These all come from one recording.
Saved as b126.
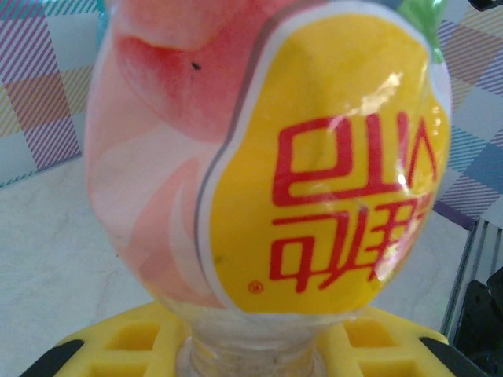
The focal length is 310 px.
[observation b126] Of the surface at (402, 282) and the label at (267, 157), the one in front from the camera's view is the label at (267, 157).
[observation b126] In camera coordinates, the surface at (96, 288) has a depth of 441 millimeters.
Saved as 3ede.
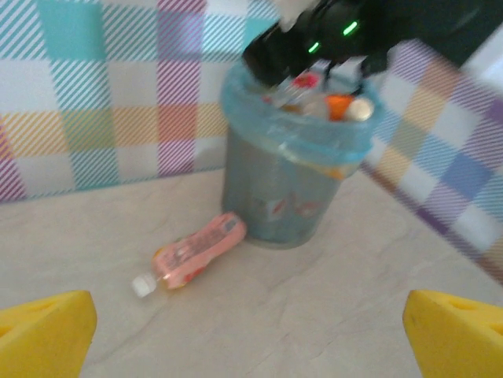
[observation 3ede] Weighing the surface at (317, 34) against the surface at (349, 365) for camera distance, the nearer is the surface at (317, 34).
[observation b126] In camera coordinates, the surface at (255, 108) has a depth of 50 millimeters.
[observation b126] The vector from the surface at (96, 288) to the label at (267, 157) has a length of 473 millimeters.
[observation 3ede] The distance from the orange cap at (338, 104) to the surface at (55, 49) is 456 millimeters.
